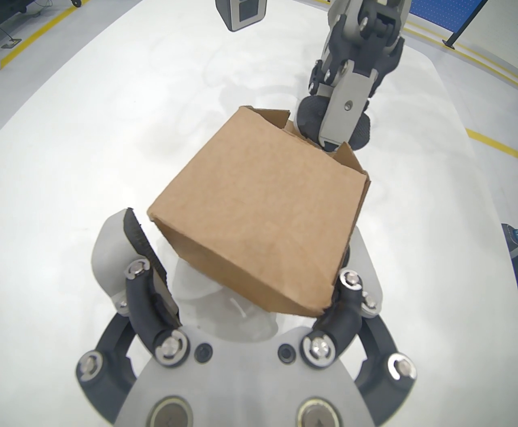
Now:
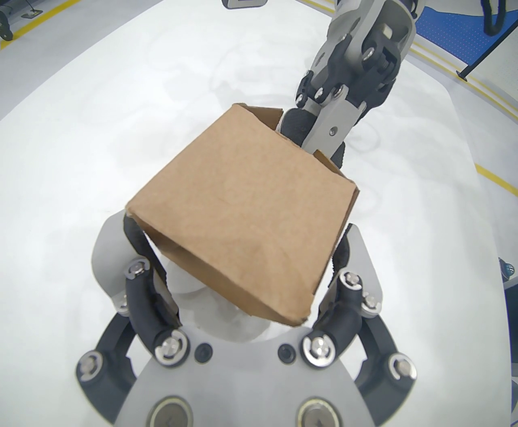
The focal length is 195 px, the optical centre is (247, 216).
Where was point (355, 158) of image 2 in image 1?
hidden
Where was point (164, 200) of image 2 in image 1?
moved
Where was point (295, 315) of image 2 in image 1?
moved
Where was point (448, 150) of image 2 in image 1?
[436, 121]
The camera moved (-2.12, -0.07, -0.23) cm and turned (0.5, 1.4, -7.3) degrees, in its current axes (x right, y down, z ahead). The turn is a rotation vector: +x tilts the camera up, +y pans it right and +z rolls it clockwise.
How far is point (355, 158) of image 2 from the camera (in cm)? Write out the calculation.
Same point in image 1: hidden, so can't triangulate
Estimated depth ≈ 23.5 cm
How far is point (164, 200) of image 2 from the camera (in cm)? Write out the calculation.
Same point in image 1: it moved, so can't triangulate
Estimated depth ≈ 9.4 cm
